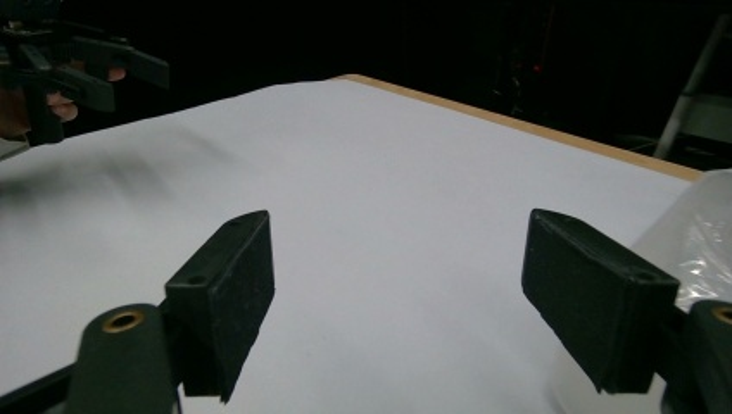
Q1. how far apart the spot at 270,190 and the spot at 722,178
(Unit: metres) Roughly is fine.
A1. 0.35 metres.

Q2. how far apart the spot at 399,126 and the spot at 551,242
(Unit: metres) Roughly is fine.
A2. 0.41 metres.

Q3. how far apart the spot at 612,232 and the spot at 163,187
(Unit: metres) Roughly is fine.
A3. 0.41 metres.

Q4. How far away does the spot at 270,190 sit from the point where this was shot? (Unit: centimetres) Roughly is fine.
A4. 37 centimetres.

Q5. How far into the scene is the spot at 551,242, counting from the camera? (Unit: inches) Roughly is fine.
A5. 3 inches.

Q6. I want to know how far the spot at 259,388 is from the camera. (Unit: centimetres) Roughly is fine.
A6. 20 centimetres.

